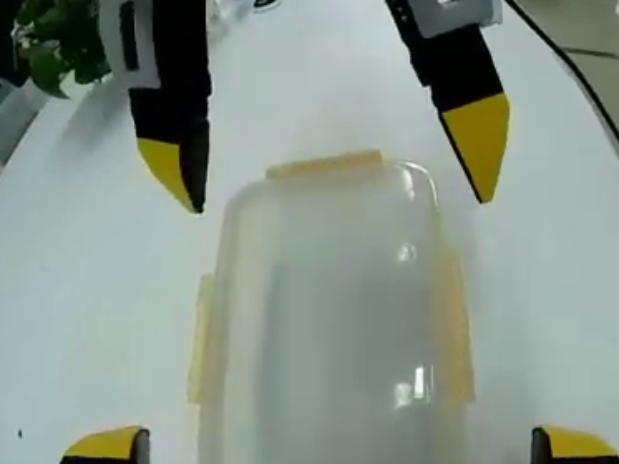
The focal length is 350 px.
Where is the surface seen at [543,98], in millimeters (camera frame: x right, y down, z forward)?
(206, -129, 253)

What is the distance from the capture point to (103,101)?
0.57 metres

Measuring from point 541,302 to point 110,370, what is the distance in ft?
1.07

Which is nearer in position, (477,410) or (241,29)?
(477,410)

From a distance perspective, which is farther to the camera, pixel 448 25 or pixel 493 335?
pixel 493 335

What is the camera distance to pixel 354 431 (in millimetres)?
172

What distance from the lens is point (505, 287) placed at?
186 millimetres

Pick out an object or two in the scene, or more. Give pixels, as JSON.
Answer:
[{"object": "green potted plant", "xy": [58, 32]}, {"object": "round white table", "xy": [50, 314]}, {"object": "clear rectangular plastic food container", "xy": [331, 355]}]

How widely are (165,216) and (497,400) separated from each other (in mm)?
305

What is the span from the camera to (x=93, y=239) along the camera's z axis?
13.55 inches

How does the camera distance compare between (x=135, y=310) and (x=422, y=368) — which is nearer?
(x=422, y=368)

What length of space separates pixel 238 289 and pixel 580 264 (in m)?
0.23

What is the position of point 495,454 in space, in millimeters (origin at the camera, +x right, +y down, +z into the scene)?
(96, 117, 139)

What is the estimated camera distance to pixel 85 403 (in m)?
0.24

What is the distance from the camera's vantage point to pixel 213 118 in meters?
0.37

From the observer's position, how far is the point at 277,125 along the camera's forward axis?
327 mm

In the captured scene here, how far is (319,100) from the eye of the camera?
0.33 m

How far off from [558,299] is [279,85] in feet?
1.10
